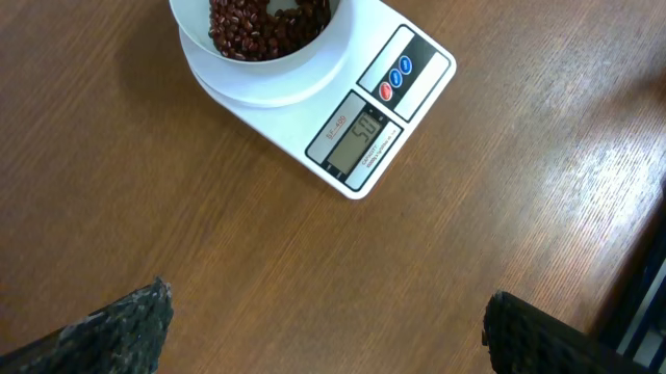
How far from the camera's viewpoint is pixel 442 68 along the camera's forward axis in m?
0.290

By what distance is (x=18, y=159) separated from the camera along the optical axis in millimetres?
302

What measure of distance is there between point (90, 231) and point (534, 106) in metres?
0.411

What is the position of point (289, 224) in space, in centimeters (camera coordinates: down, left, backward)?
(3.2, 3.8, -29.3)

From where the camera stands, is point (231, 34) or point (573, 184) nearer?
point (231, 34)

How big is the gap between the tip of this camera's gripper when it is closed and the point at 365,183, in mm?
191

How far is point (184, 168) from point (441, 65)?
0.242m

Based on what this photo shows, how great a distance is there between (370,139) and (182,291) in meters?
0.206

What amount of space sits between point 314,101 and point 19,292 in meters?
0.303

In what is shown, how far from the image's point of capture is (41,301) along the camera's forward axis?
0.287 metres

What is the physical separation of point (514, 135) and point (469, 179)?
58 mm

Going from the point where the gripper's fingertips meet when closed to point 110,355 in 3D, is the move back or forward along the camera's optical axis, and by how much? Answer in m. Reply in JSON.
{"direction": "back", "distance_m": 0.024}

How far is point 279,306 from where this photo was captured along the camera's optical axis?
0.285m

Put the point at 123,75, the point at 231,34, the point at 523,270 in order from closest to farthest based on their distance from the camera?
1. the point at 231,34
2. the point at 523,270
3. the point at 123,75

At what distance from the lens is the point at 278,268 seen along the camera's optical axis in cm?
28.9

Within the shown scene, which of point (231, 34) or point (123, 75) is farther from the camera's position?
point (123, 75)

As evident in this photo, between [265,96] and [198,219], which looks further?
[198,219]

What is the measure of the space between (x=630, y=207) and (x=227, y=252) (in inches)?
13.91

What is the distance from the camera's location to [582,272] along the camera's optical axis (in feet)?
0.942

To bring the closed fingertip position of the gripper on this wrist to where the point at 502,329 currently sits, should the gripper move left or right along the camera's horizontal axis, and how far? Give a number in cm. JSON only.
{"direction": "right", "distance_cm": 4.7}

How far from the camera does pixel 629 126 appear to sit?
11.82 inches

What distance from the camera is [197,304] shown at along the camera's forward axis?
0.286 meters

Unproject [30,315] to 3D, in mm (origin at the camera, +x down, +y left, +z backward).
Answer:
(109, 259, -286)

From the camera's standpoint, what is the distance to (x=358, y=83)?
283 millimetres

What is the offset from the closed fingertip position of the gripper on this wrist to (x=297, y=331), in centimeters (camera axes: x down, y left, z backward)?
(8.7, 3.0, -18.8)

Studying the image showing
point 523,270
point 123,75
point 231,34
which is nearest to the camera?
point 231,34

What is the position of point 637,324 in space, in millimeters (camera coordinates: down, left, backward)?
(108, -240, -265)
